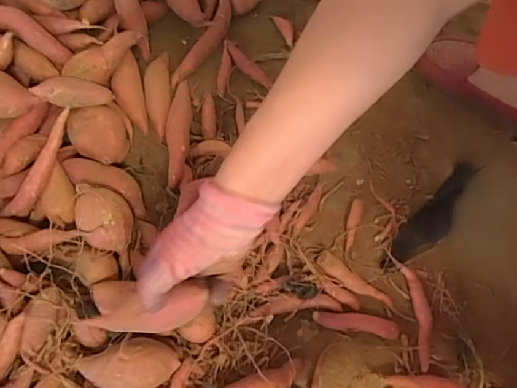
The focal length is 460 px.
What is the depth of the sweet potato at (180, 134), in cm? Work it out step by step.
Edges: (183, 80), (171, 187)
True size ≈ 13.9 cm
Size in the image = √((183 - 171)² + (187 - 80)²) = 108 px
Distance = focal length × true size / size in the image = 460 × 13.9 / 108 = 59.2 cm
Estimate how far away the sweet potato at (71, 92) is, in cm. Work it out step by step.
Edges: (30, 88), (113, 98)
True size ≈ 10.2 cm
Size in the image = √((113 - 30)² + (98 - 88)²) = 84 px
Distance = focal length × true size / size in the image = 460 × 10.2 / 84 = 55.9 cm
